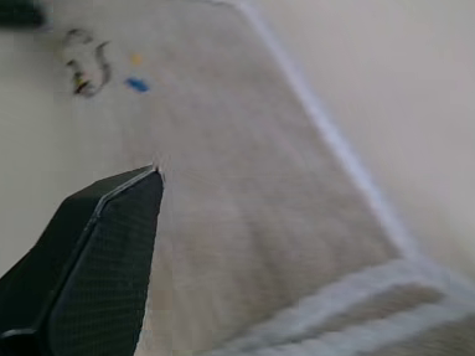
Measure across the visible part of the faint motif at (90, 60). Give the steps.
Actual size ≈ 1.9 cm
Opposite edges: (65, 64), (106, 59)
Size in pixels = √((106 − 65)² + (64 − 59)²) = 41 px
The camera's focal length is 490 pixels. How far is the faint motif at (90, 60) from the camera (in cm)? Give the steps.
Distance from the camera = focal length × actual size / size in pixels = 490 × 1.9 / 41 = 22.7 cm
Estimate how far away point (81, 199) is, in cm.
7.6
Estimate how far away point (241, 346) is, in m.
0.156
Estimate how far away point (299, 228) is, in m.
0.195
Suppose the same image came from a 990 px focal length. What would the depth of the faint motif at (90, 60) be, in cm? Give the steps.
Distance from the camera = focal length × actual size / size in pixels = 990 × 1.9 / 41 = 45.9 cm
